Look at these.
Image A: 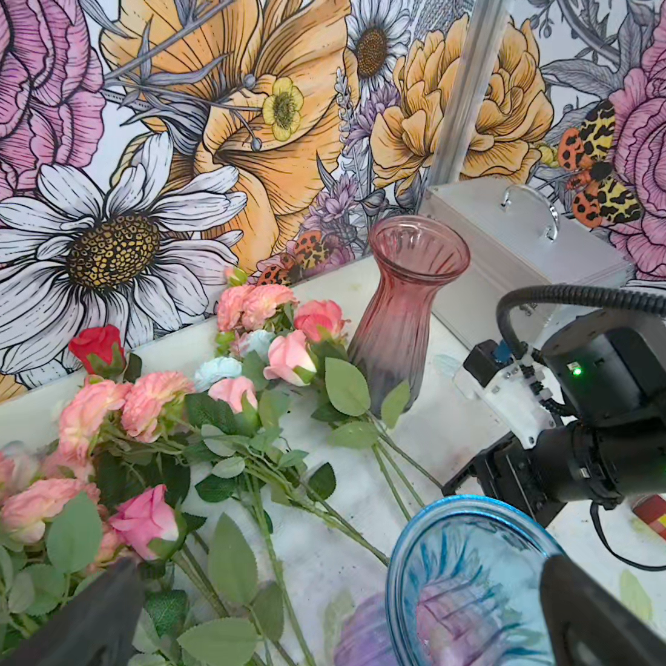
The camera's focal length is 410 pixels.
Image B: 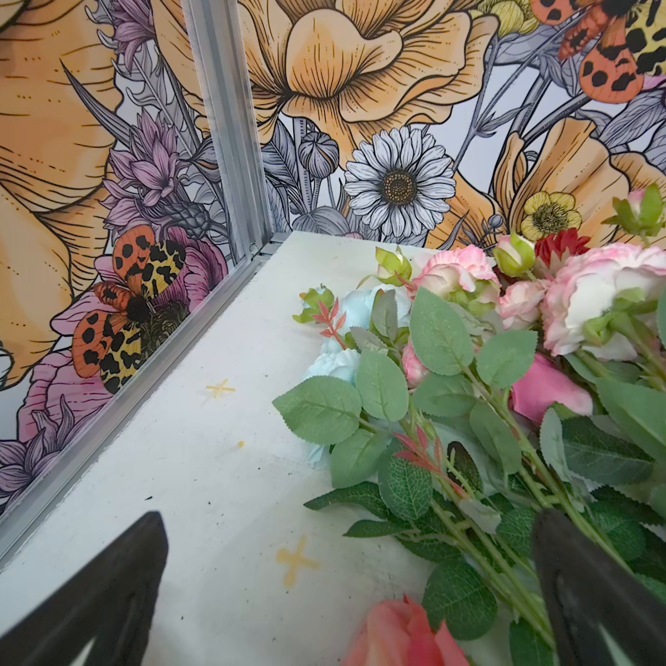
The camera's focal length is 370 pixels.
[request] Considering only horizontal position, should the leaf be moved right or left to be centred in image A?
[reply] right
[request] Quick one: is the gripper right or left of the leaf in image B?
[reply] left
